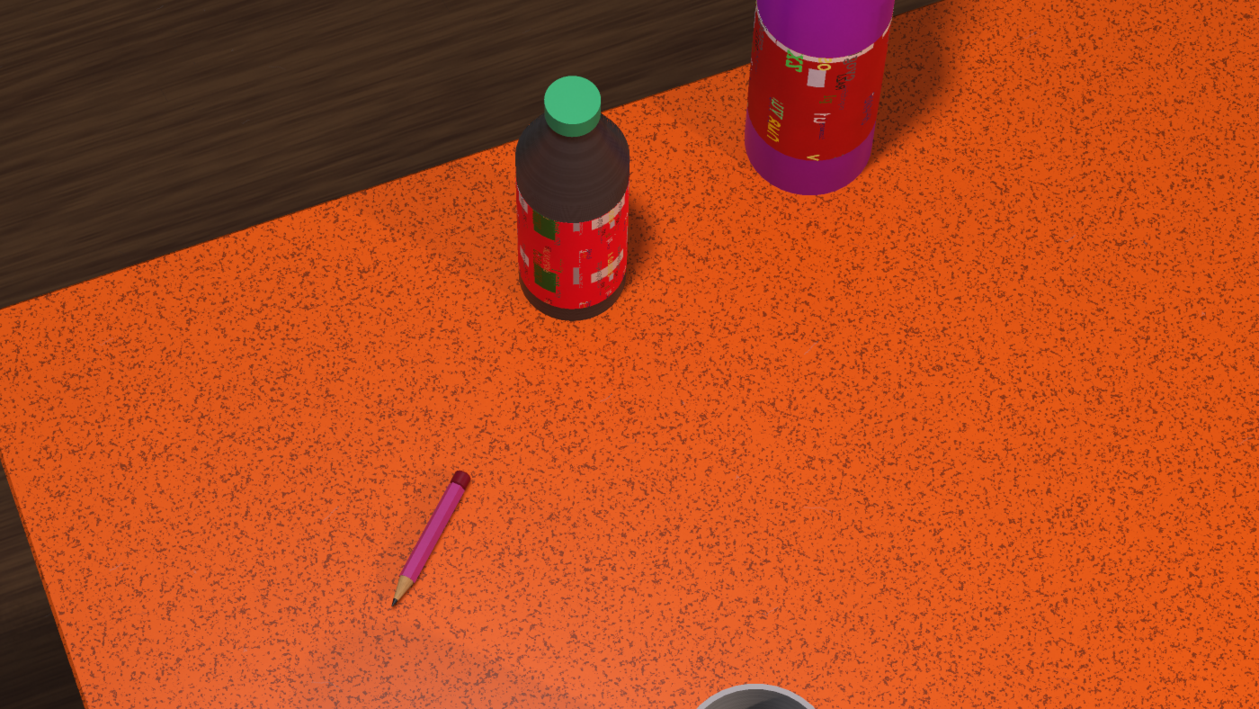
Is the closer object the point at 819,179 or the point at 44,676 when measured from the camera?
the point at 819,179

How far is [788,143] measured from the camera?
1.915 m

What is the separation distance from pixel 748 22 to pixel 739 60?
0.040 metres

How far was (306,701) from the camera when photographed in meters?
1.811

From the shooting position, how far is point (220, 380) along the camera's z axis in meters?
1.899

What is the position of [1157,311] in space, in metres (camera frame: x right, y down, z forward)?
(0.306, -0.025, 1.929)

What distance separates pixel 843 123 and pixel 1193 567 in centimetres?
31.7

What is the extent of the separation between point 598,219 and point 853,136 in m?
0.180

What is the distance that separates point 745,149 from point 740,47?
2.988 feet

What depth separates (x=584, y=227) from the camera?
1.824 meters

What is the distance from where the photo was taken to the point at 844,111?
6.175 ft

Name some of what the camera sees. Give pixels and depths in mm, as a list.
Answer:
- pencil [432, 533]: 1848 mm

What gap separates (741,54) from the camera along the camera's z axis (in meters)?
2.869

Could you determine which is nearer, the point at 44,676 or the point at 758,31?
the point at 758,31

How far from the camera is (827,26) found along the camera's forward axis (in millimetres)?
1800

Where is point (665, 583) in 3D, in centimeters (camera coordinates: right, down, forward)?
(2.0, 12.7, 184.6)

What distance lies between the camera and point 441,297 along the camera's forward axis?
1.926 metres
